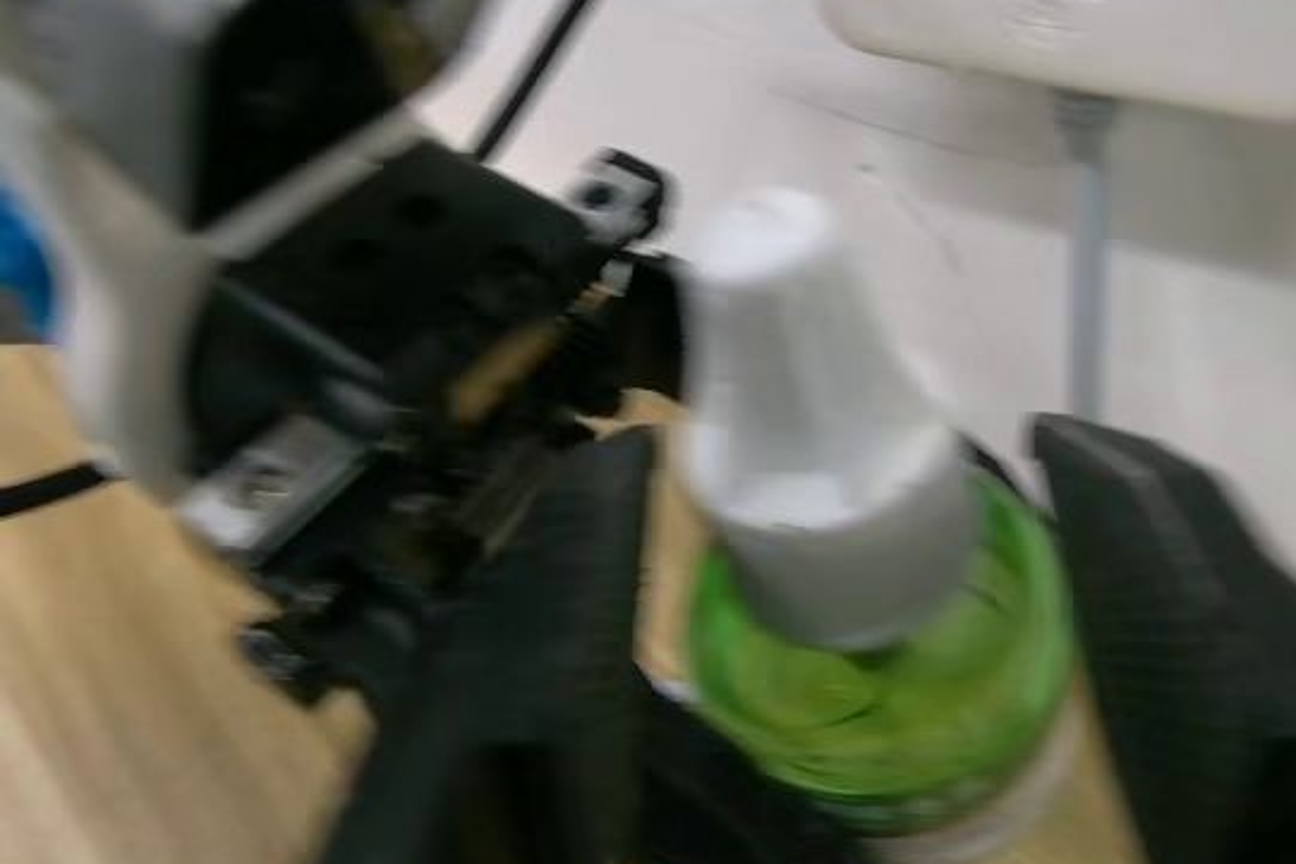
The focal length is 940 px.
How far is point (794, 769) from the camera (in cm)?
9.6
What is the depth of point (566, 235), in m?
0.120
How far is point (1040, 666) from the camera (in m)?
0.097
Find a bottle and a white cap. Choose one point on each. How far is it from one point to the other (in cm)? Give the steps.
Bottle: pixel (880, 642), depth ~ 10.1 cm
White cap: pixel (827, 475), depth ~ 9.3 cm
Difference in the image plane ~ 2.0 cm
Depth difference = 10.1 - 9.3 = 0.8 cm
Straight-line distance = sqrt(difference in the image plane**2 + depth difference**2) = sqrt(2.0**2 + 0.8**2) = 2.2 cm
